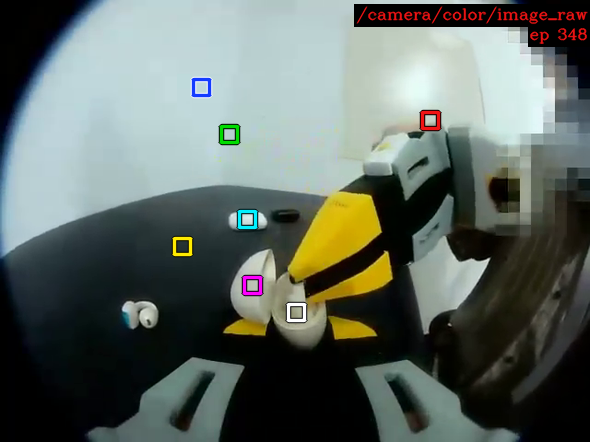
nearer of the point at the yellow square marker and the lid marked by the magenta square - the lid marked by the magenta square
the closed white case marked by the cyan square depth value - 29.9 centimetres
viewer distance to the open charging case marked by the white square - 8.6 centimetres
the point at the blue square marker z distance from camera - 52.3 centimetres
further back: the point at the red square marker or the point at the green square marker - the point at the green square marker
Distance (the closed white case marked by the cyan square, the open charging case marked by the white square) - 23.5 centimetres
